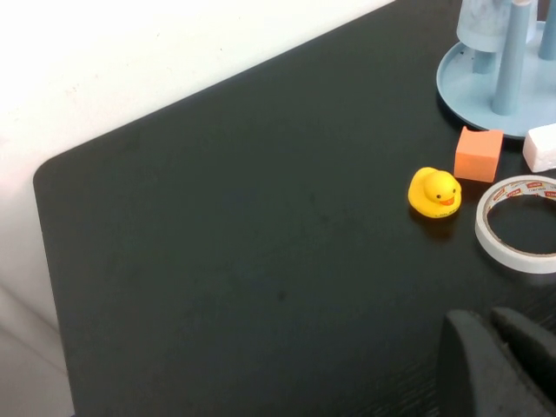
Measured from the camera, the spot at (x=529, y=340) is 10 cm away.
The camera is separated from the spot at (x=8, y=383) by 83 cm.
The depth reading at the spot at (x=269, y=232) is 52 cm.
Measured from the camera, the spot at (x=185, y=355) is 45 cm away.
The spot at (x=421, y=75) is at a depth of 62 cm.
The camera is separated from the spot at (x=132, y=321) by 48 cm.
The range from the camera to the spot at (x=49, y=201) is 60 cm.
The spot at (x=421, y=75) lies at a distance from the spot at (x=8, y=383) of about 76 cm.
